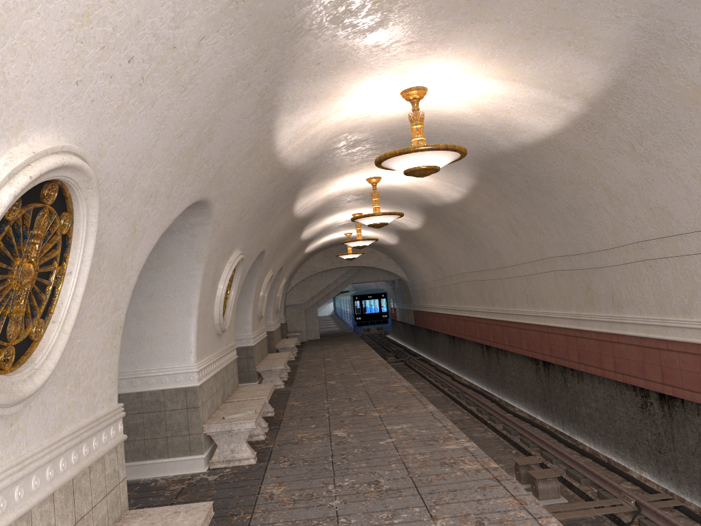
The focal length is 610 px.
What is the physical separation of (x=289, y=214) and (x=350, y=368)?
5774 mm

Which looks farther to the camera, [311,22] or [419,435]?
[419,435]

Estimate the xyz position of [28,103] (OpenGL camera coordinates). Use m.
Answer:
(-1.24, 0.61, -2.34)

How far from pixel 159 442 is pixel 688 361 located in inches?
240

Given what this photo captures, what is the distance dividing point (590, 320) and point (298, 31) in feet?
22.6

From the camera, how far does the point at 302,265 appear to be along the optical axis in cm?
2558

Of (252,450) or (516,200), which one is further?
(516,200)

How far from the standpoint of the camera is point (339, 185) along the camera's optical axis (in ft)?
37.4

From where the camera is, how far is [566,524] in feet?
24.0

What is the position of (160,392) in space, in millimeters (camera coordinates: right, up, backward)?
(-2179, -1480, -6963)

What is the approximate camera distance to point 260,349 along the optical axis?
14.4 m

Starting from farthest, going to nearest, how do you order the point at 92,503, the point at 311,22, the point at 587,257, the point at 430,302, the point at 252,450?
the point at 430,302
the point at 587,257
the point at 252,450
the point at 311,22
the point at 92,503

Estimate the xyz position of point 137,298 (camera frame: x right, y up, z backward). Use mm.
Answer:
(-2425, -409, -6903)

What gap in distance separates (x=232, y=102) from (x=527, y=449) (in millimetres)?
8276

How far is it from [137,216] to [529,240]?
804cm

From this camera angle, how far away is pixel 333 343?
2433 cm

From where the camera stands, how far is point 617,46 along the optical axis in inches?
197

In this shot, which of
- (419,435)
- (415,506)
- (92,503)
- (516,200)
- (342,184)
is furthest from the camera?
(342,184)

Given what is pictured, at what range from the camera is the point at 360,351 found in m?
20.0

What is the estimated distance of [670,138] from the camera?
5715 mm

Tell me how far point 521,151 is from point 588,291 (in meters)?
2.58

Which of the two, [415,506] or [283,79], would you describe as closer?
[283,79]

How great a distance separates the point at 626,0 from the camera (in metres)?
4.40
